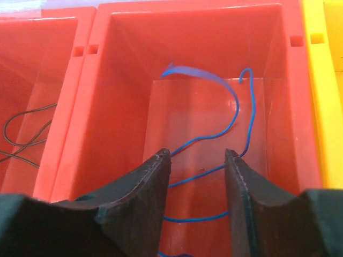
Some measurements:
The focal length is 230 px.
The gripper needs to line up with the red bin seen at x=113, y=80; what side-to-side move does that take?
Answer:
5 centimeters left.
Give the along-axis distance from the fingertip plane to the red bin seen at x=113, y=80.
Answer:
Approx. 3 centimeters.
